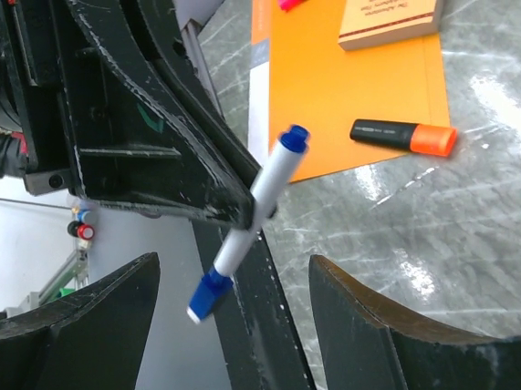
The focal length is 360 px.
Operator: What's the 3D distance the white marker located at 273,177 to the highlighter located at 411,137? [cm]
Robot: Just about 27.6 cm.
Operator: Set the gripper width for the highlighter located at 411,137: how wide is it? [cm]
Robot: The highlighter located at 411,137: about 2.5 cm.
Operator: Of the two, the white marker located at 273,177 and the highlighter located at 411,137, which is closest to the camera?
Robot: I'd say the white marker.
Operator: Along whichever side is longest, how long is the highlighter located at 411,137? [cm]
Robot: It measures roughly 10.3 cm.
